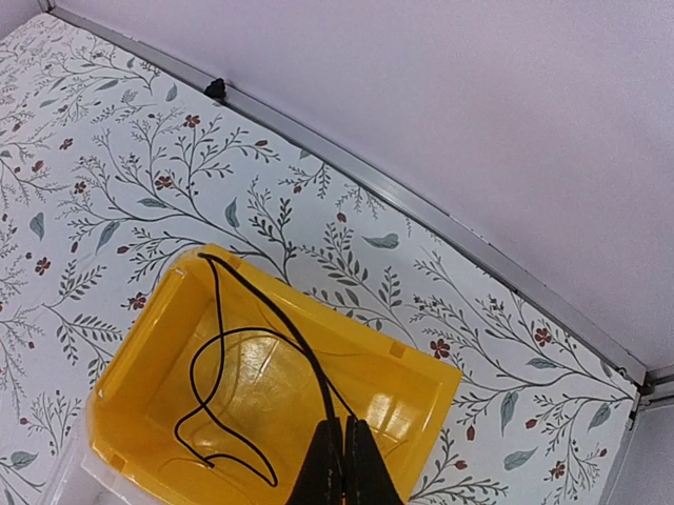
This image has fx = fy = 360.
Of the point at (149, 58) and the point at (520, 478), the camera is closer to the point at (520, 478).
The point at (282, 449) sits 0.20 m from the camera.
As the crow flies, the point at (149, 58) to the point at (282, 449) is 0.45 m.
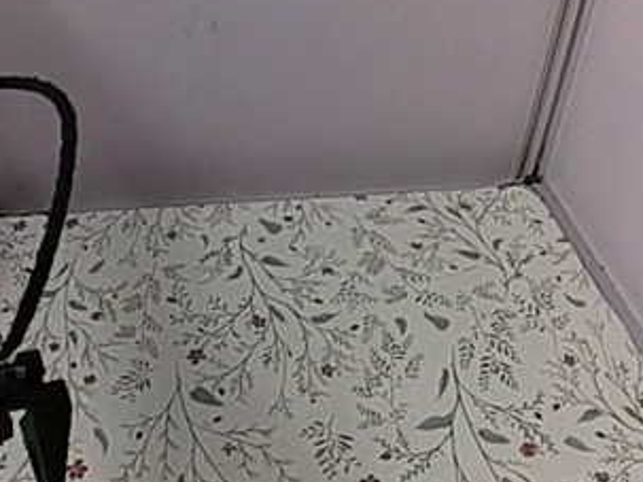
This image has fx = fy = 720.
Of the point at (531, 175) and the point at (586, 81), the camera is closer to the point at (586, 81).
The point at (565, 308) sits 0.77 m from the camera.
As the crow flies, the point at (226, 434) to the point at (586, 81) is 0.60 m.
